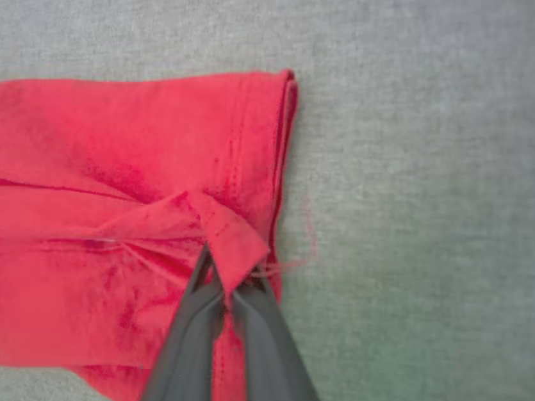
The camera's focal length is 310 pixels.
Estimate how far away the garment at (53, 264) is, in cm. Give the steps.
True size ≈ 12.8 cm
Edges: (52, 365), (55, 80)
Size in the image = √((55 - 52)² + (365 - 80)²) = 285 px
Depth = focal length · true size / size in the image = 310 · 12.8 / 285 = 13.9 cm
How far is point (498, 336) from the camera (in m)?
0.091
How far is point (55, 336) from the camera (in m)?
0.134
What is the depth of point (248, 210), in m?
0.107
